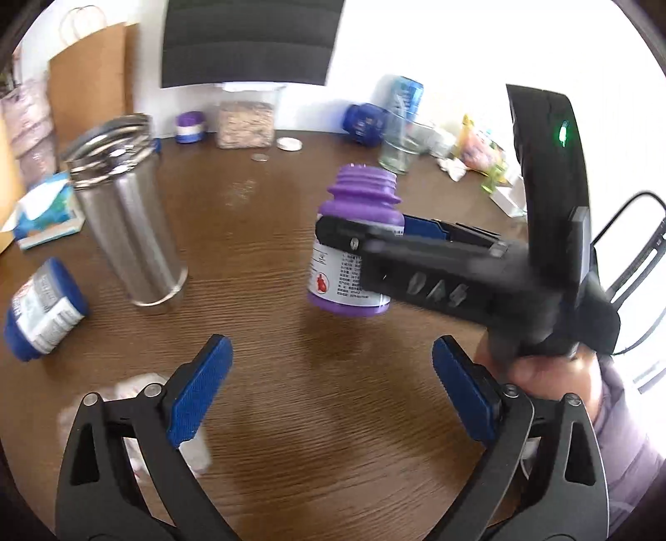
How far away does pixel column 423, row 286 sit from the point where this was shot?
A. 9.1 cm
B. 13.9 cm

A. 9.1 cm

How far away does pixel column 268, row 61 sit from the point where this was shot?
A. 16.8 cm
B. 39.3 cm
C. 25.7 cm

C. 25.7 cm

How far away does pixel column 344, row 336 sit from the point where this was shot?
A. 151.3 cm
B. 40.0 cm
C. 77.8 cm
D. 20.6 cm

D. 20.6 cm

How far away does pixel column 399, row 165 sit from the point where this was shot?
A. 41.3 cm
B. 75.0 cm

A. 41.3 cm

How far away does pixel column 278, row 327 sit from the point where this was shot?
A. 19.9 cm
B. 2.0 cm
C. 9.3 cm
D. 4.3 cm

A. 19.9 cm

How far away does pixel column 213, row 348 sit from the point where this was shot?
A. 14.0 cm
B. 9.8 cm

B. 9.8 cm

